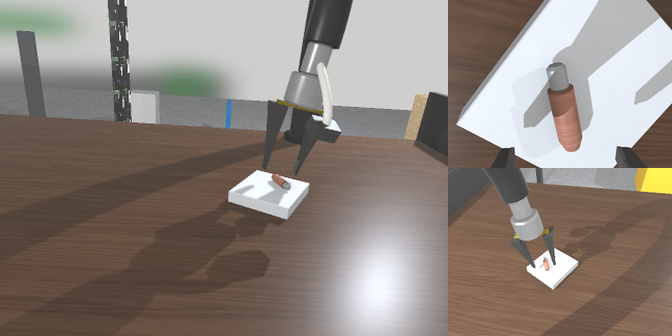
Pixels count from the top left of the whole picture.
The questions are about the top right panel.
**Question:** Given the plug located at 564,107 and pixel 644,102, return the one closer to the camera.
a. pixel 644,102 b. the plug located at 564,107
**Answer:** b

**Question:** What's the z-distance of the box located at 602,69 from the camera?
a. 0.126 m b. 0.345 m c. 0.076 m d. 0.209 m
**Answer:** a

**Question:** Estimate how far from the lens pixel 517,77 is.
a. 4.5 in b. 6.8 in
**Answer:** a

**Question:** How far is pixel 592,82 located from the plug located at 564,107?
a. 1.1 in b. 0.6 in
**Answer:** a

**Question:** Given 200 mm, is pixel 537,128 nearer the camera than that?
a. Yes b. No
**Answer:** a

